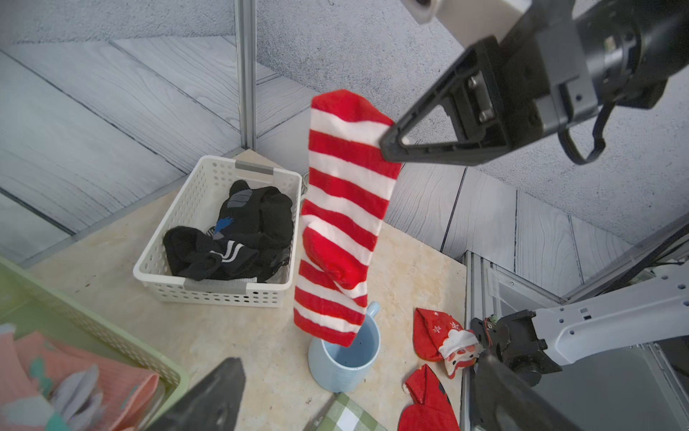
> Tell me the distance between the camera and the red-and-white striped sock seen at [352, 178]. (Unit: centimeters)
18.6 cm
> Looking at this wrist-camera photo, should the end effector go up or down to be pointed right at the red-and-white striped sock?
up
